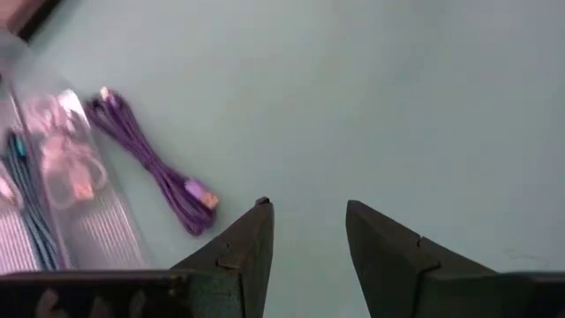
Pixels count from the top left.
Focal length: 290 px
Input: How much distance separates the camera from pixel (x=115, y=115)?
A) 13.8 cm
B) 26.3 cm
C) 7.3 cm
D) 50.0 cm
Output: B
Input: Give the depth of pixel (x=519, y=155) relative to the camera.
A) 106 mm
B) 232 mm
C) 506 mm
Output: B
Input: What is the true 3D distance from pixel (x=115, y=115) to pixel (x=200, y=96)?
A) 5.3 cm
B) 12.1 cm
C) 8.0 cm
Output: C
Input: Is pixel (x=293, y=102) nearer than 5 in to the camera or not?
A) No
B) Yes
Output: A
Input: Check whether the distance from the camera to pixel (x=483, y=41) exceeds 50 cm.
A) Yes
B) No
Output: B
